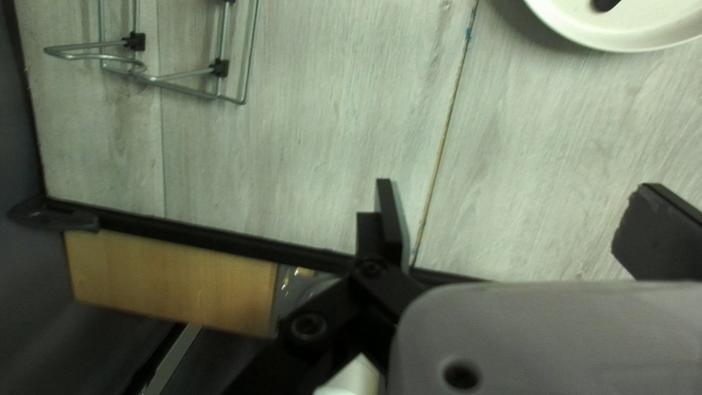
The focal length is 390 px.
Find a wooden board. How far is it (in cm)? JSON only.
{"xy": [144, 276], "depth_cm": 52.9}
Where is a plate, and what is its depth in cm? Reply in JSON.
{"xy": [644, 25], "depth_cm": 33.8}
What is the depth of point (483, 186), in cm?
42.2
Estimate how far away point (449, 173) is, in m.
0.421
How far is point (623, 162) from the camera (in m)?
0.393
